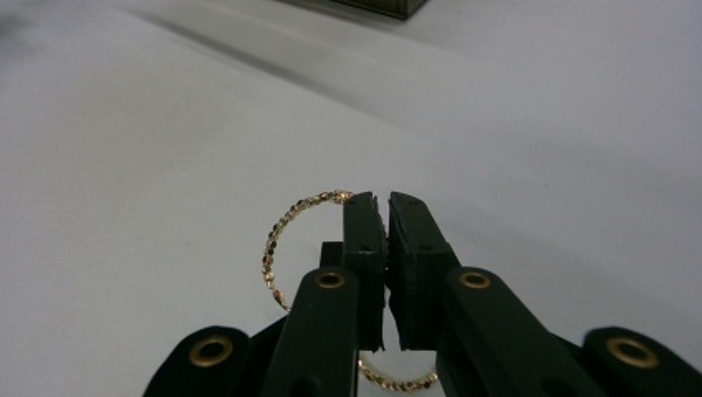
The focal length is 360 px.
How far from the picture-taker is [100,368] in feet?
0.504

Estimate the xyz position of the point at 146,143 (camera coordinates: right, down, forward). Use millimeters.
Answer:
(-129, -35, 226)

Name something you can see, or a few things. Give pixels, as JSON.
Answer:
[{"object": "thin gold beaded bracelet", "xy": [278, 227]}]

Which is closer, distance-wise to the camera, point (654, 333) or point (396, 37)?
point (654, 333)

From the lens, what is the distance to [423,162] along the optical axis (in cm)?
18.2

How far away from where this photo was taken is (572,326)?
0.132 metres

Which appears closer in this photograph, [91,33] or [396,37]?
[396,37]

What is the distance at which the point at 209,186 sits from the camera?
0.198 m

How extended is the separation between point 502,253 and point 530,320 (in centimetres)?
9.9

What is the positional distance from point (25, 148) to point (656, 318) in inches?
14.26

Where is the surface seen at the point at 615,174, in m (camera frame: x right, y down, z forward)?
(0.119, -0.011, 0.161)

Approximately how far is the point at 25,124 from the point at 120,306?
7.46 inches

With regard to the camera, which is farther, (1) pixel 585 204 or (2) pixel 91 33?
(2) pixel 91 33

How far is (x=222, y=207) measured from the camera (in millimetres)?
188

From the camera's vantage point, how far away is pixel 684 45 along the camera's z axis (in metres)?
0.194

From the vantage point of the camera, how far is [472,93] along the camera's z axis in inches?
7.94

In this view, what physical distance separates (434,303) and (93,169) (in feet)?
0.764

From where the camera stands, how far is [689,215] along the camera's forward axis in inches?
5.75
